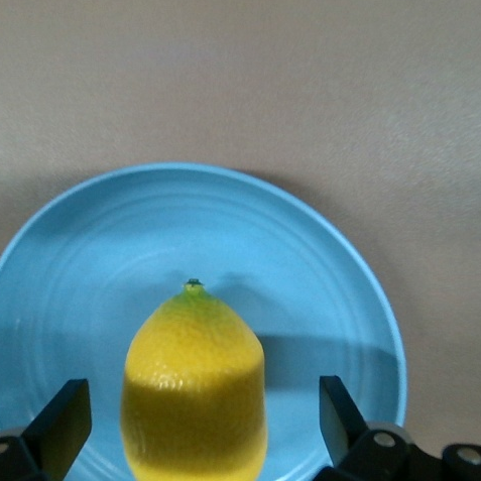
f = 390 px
Query: How much do the fingers need to go left or right to get in line with the lemon? Tell me briefly.
Result: Best guess: 0.002 metres to the left.
